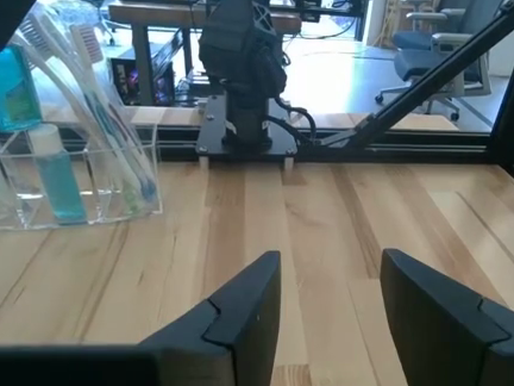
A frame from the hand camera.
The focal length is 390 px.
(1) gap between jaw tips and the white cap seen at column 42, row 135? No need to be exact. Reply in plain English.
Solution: The white cap seen at column 42, row 135 lies roughly 13 in from the fingertips.
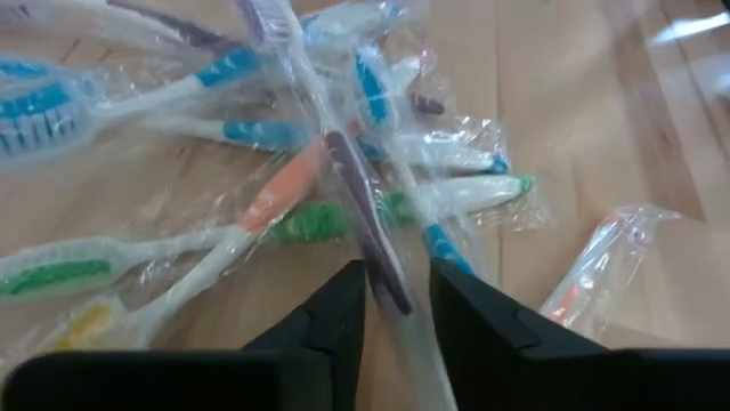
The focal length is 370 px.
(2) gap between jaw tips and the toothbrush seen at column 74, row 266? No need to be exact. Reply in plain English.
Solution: The toothbrush seen at column 74, row 266 lies roughly 3 in from the fingertips.
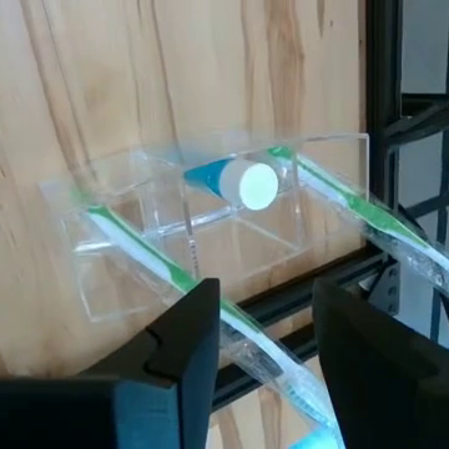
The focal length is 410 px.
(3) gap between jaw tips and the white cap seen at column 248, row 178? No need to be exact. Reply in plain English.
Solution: The white cap seen at column 248, row 178 lies roughly 4 in from the fingertips.
